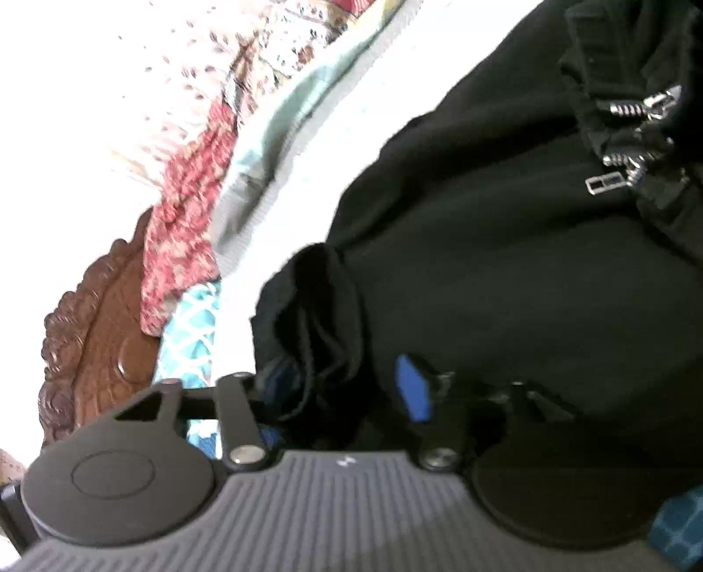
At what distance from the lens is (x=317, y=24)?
0.512 meters

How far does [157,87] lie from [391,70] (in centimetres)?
128.7

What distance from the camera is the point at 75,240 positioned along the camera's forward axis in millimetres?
1097

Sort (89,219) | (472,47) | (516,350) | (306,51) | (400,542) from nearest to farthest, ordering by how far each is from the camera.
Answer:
(400,542) < (516,350) < (472,47) < (306,51) < (89,219)

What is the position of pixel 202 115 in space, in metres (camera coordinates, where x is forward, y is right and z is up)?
(1.255, -0.645, 0.755)

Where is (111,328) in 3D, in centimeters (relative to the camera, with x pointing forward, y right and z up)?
(95.4, -83.3, -16.4)

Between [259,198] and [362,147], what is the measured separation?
0.533 metres

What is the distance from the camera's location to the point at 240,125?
2.846 ft

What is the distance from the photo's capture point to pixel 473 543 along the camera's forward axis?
0.111 feet

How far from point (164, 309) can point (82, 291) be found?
1.205ft

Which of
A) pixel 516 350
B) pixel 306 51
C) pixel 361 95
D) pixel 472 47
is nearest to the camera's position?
pixel 516 350

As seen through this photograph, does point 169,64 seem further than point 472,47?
Yes

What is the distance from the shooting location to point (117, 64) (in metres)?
0.941

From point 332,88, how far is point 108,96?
127.7 centimetres

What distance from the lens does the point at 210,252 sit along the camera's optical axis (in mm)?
966

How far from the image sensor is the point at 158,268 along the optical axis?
1072 millimetres

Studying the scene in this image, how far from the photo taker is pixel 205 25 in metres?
0.926

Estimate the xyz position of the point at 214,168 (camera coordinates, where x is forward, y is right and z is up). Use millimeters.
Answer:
(1019, -446, 389)

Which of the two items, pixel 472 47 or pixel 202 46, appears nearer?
pixel 472 47

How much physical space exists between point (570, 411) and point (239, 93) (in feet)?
3.562

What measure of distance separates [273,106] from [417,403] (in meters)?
0.712

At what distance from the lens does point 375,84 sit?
1.318 feet
